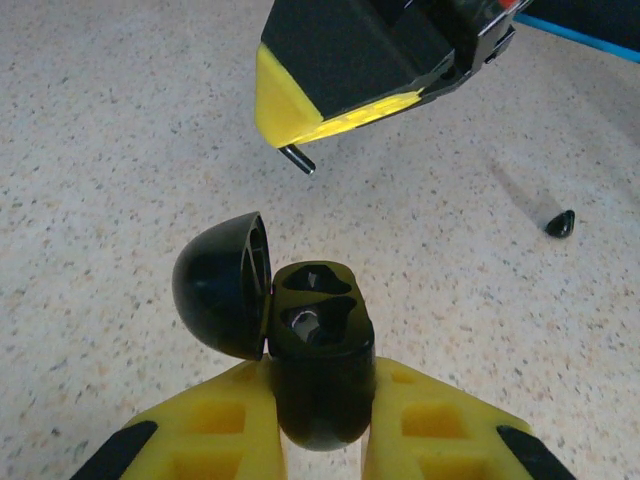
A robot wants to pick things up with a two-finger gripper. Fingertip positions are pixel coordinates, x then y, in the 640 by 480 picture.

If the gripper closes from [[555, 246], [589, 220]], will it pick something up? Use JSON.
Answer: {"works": false, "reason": "slips"}

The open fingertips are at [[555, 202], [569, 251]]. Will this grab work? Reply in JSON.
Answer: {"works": false, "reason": "slips"}

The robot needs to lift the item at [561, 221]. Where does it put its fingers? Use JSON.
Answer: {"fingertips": [[533, 244], [585, 207]]}

